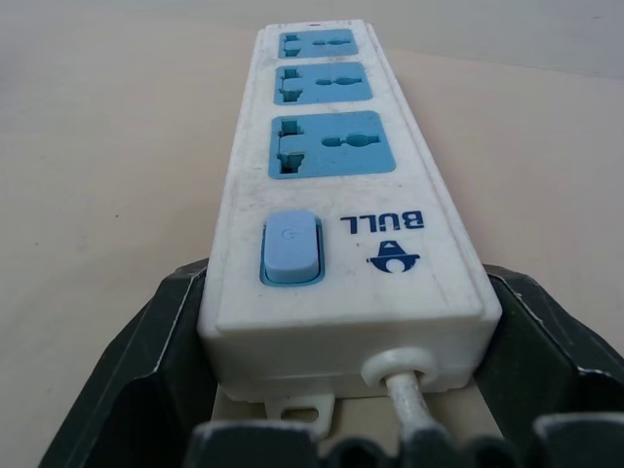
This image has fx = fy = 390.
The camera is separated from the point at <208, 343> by 7 cm.
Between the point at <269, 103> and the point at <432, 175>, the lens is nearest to the point at <432, 175>.
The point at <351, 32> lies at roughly 17 cm from the camera.
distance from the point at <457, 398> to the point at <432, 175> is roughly 5 cm
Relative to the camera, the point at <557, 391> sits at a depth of 6 cm.
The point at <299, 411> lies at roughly 9 cm from the camera.
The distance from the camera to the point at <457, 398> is 9 cm.
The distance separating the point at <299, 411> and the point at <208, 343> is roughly 3 cm.
